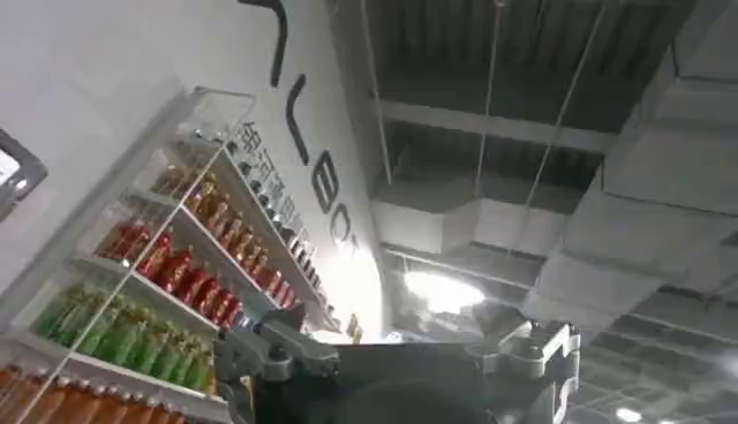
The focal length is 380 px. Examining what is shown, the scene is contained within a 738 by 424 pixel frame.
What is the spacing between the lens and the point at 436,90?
4044 mm

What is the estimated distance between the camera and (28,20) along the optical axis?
4.259 feet

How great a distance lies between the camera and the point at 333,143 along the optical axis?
3.65 m

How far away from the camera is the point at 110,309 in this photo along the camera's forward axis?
1596 mm

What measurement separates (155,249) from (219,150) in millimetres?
533

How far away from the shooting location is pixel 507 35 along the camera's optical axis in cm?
370.0

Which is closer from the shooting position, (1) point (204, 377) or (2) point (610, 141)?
(1) point (204, 377)

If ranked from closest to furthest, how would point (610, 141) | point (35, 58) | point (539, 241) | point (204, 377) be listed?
point (35, 58), point (204, 377), point (610, 141), point (539, 241)

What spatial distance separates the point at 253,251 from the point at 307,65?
58.88 inches

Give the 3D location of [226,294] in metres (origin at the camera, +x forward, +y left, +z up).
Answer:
(2.243, 0.866, -0.440)

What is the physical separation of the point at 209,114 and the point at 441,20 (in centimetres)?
276.7

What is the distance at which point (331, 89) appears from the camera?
333.6 cm

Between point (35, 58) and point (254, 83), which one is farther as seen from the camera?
point (254, 83)

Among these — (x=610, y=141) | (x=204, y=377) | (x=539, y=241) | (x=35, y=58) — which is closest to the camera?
(x=35, y=58)

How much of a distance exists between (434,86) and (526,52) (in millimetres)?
957

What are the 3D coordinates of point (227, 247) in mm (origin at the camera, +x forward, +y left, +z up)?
(2092, 800, -151)

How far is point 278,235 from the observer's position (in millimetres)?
2415

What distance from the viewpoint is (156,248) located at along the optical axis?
171.7cm

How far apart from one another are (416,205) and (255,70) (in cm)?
292.9

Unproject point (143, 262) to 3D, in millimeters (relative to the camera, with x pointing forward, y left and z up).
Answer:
(1665, 1010, -187)

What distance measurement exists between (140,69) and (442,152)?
12.773 feet

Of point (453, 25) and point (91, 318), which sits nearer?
point (91, 318)

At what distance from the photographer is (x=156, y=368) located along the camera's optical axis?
1912 millimetres
